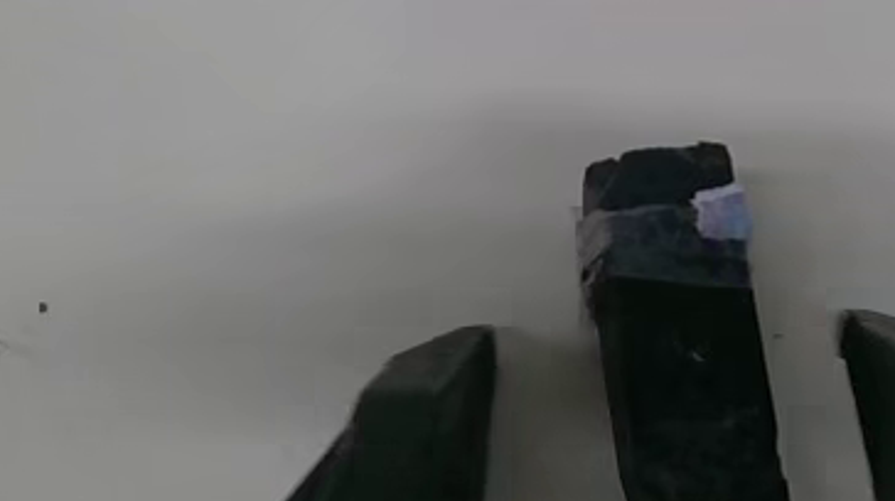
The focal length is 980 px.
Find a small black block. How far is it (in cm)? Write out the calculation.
Pixel: (679, 369)
Endpoints: (602, 358), (757, 332)
Span in the image = √((757 - 602)² + (358 - 332)²) = 157 px
True span ≈ 1.5 cm
Depth = focal length · true span / span in the image = 980 · 1.5 / 157 = 9.4 cm
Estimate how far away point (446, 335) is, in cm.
10.2
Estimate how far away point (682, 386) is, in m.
0.093
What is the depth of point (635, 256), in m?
0.096
